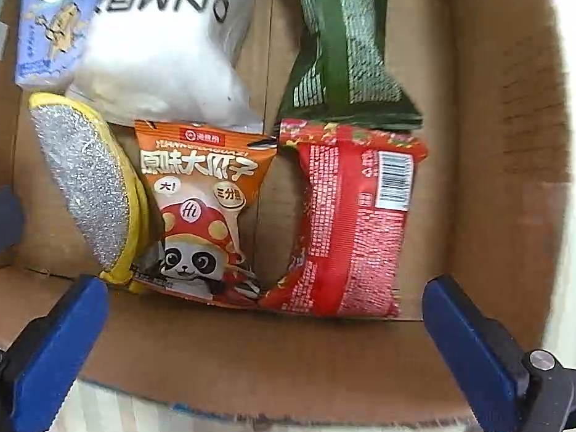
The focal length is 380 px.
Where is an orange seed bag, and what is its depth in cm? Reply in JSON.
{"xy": [199, 207], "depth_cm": 19.4}
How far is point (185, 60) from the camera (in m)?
0.18
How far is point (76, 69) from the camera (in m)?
0.20
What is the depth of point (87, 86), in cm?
19.7
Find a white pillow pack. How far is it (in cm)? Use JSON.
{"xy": [162, 47], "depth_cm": 18.1}
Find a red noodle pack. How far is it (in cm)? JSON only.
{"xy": [347, 225], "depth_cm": 18.1}
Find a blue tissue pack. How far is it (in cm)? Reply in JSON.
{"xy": [55, 22], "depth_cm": 21.7}
